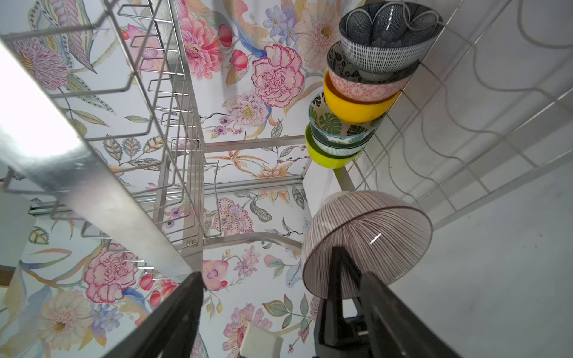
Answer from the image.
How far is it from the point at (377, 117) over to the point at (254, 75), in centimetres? Approximately 29.9 cm
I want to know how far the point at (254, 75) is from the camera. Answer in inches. Approximately 18.7 in
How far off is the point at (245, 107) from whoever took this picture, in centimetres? Approximately 54.4 cm
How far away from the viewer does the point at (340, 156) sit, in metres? Approximately 0.358 m
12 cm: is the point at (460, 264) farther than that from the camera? Yes
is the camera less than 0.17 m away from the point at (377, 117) No
